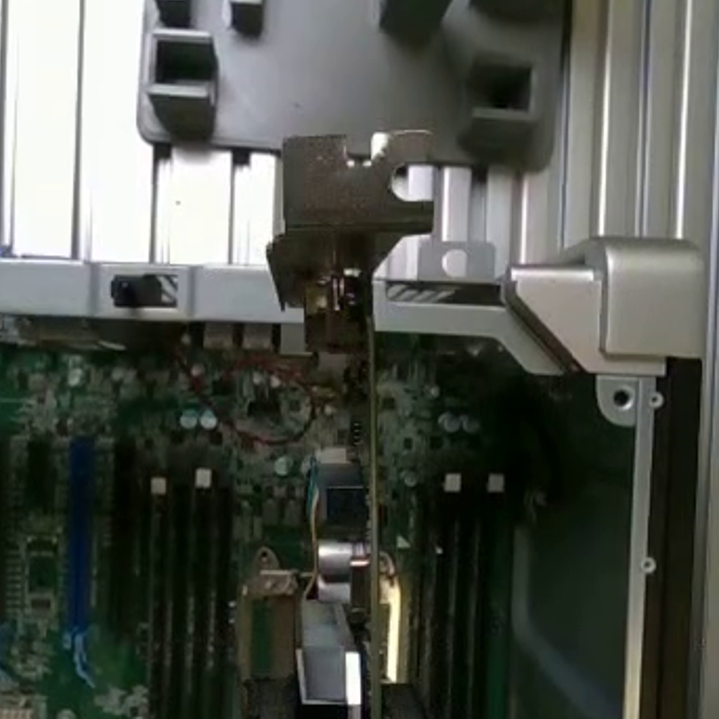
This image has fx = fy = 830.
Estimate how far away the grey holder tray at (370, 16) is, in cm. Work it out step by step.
Real span ≈ 20.6 cm
Edges: (147, 2), (563, 29)
Span in the image = √((563 − 147)² + (29 − 2)²) = 417 px
Depth = focal length × real span / span in the image = 830 × 20.6 / 417 = 41.0 cm
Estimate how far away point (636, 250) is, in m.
0.248
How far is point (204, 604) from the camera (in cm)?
39.4
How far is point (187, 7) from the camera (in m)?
0.396
